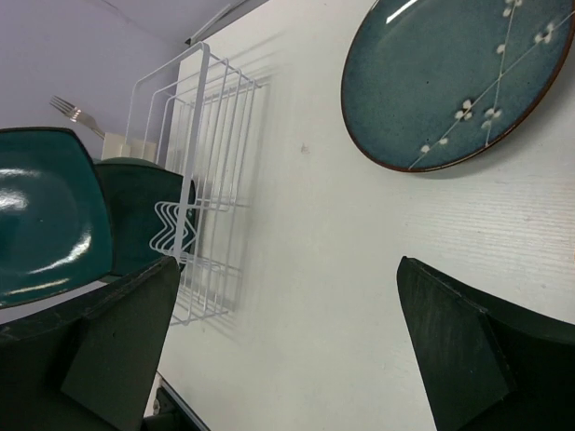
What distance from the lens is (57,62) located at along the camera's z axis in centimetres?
71.6

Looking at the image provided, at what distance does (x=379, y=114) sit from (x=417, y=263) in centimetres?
27.9

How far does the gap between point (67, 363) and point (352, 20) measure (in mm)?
466

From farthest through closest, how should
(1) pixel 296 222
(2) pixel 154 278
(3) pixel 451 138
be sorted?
(1) pixel 296 222 > (3) pixel 451 138 > (2) pixel 154 278

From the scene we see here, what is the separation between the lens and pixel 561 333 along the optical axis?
0.228ft

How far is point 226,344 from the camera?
56.3cm

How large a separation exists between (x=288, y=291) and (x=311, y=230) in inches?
3.39

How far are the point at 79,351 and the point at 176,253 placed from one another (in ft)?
1.38

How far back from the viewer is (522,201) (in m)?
0.28

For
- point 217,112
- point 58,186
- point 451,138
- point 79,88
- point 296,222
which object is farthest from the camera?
point 79,88

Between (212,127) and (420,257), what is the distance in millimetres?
477

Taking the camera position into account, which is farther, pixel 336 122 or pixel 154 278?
pixel 336 122

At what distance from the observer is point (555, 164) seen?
0.866 feet

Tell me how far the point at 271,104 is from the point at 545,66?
362mm

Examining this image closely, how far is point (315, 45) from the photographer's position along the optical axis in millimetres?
487

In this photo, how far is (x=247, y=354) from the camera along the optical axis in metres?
0.52

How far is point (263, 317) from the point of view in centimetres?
50.3

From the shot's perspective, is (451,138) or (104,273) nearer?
(451,138)

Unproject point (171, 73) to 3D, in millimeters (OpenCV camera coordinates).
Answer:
(-276, -340, 867)

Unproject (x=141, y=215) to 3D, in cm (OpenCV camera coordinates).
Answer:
(-24.1, 0.0, 60.1)

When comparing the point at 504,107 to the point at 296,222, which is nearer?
the point at 504,107

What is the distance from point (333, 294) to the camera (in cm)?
41.2

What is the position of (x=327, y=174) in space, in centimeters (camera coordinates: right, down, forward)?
(4.8, -4.9, 44.1)
